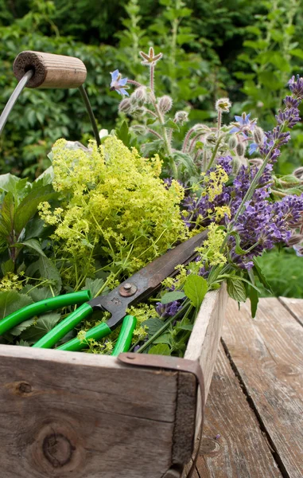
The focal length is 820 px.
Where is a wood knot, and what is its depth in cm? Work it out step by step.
Pixel: (57, 449)
Edge pixels: (51, 434), (64, 464)
Apparent span = √((64 - 51)² + (464 - 434)²) = 33 px
Real span ≈ 2.8 cm
Depth = focal length · real span / apparent span = 820 · 2.8 / 33 = 69.6 cm
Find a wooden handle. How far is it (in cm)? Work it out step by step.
Pixel: (50, 70)
Edge pixels: (13, 64), (85, 75)
Apparent span = √((85 - 13)² + (75 - 64)²) = 73 px
Real span ≈ 8.4 cm
Depth = focal length · real span / apparent span = 820 · 8.4 / 73 = 94.4 cm
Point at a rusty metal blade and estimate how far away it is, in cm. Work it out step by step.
Pixel: (145, 280)
Edge pixels: (95, 309), (206, 233)
Apparent span = √((206 - 95)² + (309 - 233)²) = 135 px
Real span ≈ 14.4 cm
Depth = focal length · real span / apparent span = 820 · 14.4 / 135 = 87.5 cm
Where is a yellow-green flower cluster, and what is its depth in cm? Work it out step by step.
Pixel: (111, 208)
Edge pixels: (52, 152), (165, 251)
Apparent span = √((165 - 52)² + (251 - 152)²) = 150 px
Real span ≈ 17.0 cm
Depth = focal length · real span / apparent span = 820 · 17.0 / 150 = 92.9 cm
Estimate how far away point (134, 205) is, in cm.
91.1
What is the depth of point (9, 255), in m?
0.95
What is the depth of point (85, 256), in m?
0.93
